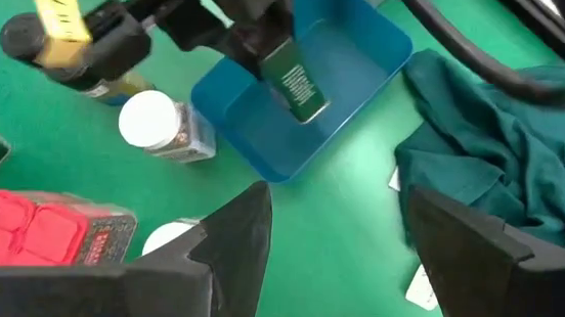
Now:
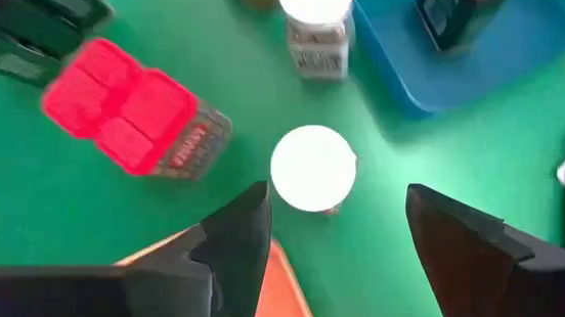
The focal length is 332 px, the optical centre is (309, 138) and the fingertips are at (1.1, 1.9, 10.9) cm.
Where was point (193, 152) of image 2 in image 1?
[103, 253]
